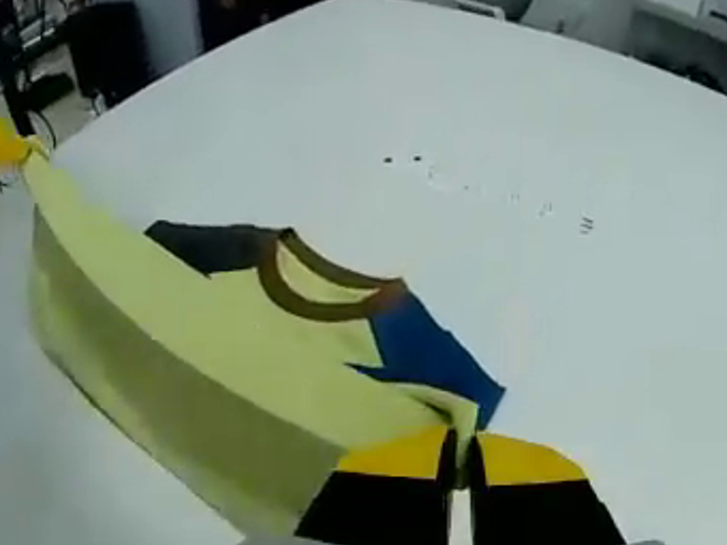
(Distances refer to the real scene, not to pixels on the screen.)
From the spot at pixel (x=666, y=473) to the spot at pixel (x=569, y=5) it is 249.6 centimeters.
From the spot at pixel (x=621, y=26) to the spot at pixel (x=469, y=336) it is 238.9 centimeters.
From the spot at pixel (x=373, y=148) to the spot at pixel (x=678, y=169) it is 40.4 centimeters.
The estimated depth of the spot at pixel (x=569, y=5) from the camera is 194.8 centimeters.
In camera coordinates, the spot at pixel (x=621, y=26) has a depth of 185.4 centimeters.
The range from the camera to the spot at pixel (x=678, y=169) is 47.8 centimeters.
